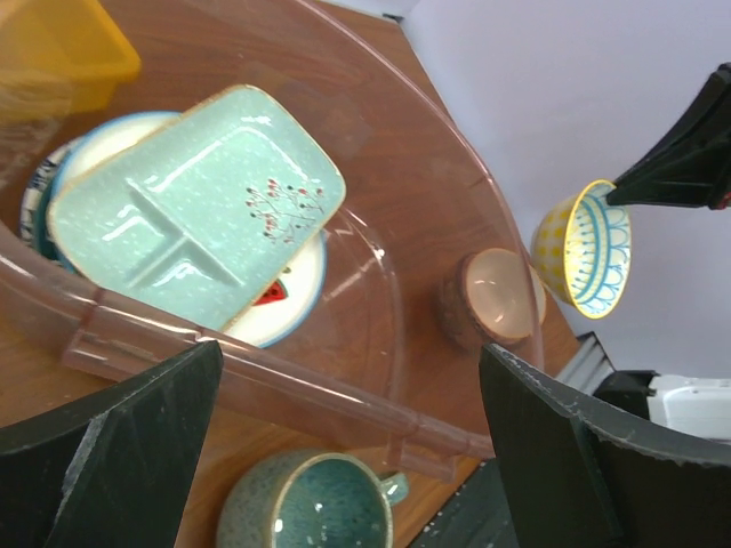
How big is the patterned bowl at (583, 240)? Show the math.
Actual size ≈ 10.3 cm
Opposite edges: (559, 203), (619, 299)
Size in the image = √((619 − 559)² + (299 − 203)²) = 113 px
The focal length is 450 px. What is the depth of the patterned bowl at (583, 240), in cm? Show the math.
Distance from the camera = focal length × actual size / size in the image = 450 × 10.3 / 113 = 41.0 cm
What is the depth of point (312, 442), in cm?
38.4
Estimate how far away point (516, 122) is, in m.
0.829
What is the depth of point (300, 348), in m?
0.417
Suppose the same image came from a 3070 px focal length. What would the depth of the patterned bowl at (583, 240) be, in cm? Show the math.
Distance from the camera = focal length × actual size / size in the image = 3070 × 10.3 / 113 = 279.8 cm
